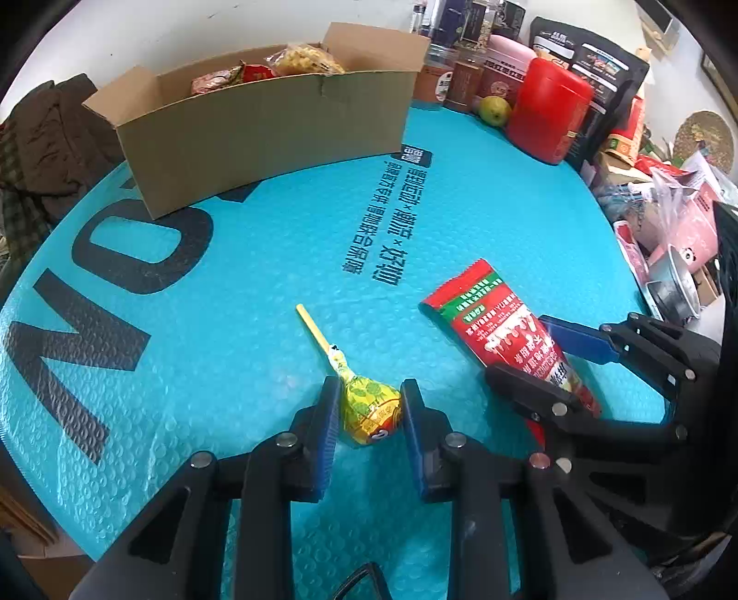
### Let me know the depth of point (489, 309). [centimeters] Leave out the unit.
14.9

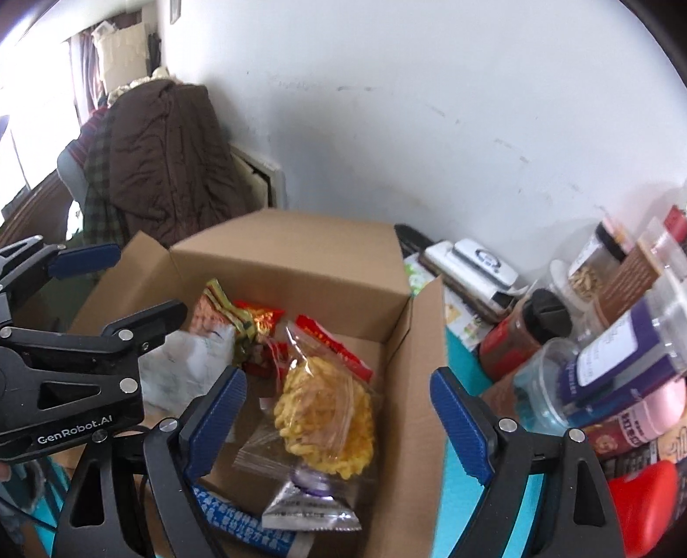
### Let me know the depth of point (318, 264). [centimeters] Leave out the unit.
23.6

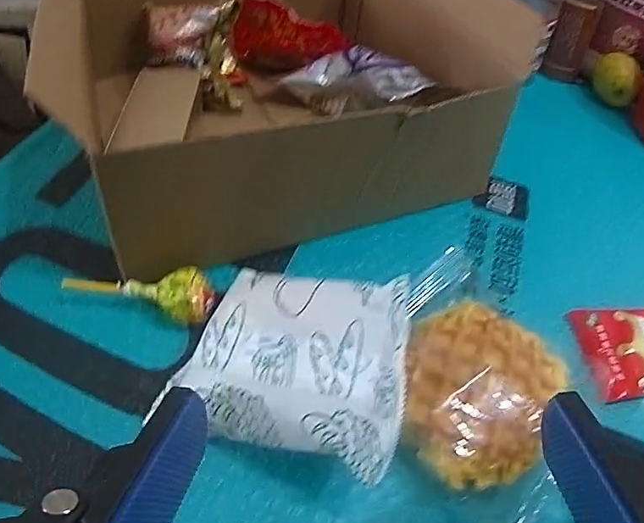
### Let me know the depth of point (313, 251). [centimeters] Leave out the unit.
28.7

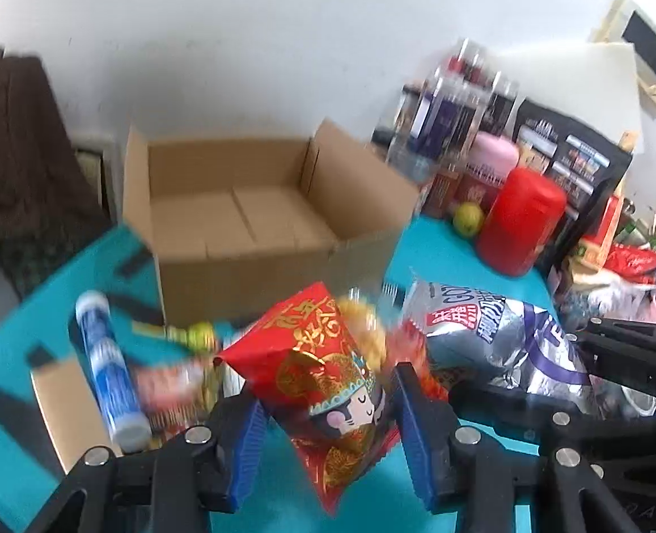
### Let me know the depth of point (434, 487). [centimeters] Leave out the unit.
6.3

